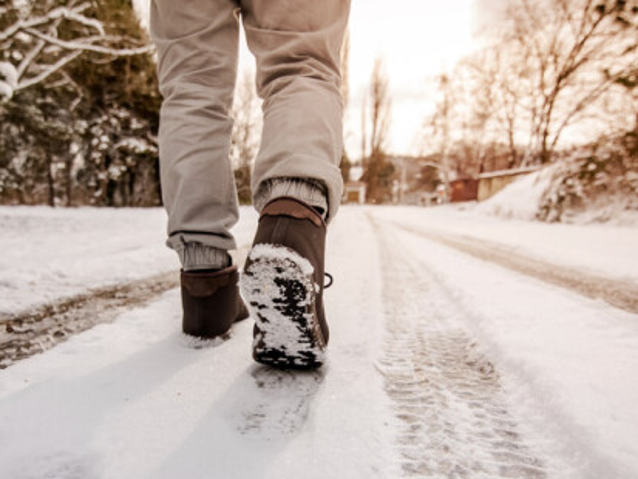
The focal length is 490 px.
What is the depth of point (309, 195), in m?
0.741
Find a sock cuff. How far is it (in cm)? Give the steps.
Location: (294, 192)
Edge pixels: (260, 190), (325, 195)
Size in pixels = √((325 - 260)² + (195 - 190)²) = 65 px
Actual size ≈ 9.9 cm
Depth = focal length × actual size / size in pixels = 490 × 9.9 / 65 = 74.6 cm
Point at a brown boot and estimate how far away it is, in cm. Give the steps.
Location: (288, 286)
Edge pixels: (286, 197), (288, 366)
Size in pixels = √((288 - 286)² + (366 - 197)²) = 169 px
Actual size ≈ 24.4 cm
Depth = focal length × actual size / size in pixels = 490 × 24.4 / 169 = 70.7 cm
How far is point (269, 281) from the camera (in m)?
0.694
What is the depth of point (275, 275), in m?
0.693
